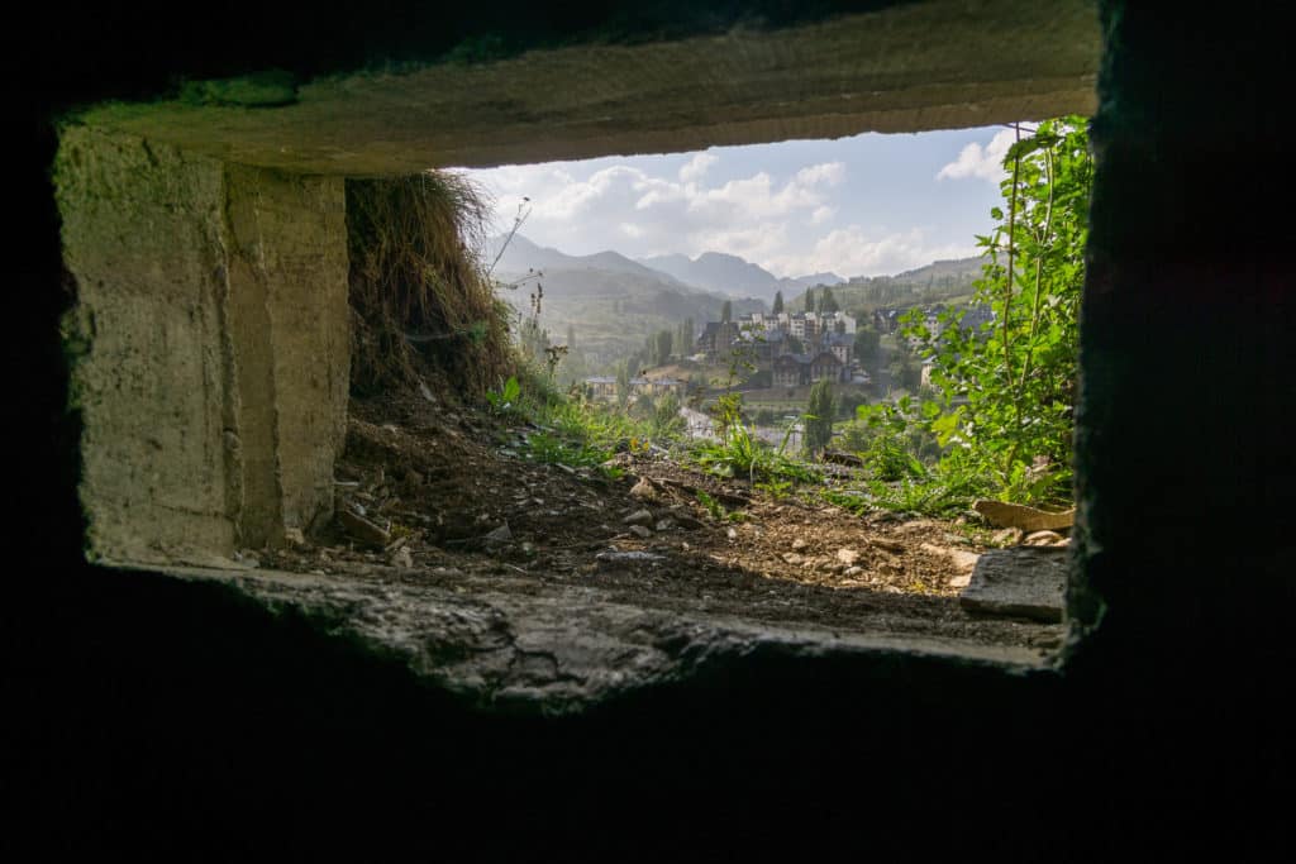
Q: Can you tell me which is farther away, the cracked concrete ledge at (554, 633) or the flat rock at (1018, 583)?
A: The flat rock
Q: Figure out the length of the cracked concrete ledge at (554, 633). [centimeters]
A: Around 90.3 centimeters
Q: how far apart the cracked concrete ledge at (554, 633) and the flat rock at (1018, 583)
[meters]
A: Around 0.631 meters
